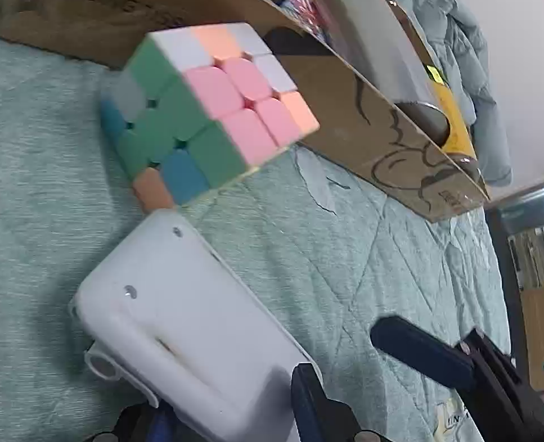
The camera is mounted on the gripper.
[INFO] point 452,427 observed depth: 28.2 cm
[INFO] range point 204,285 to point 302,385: 4.6 cm
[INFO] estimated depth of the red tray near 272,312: not in view
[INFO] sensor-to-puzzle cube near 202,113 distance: 11.0 cm
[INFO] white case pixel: 180,338
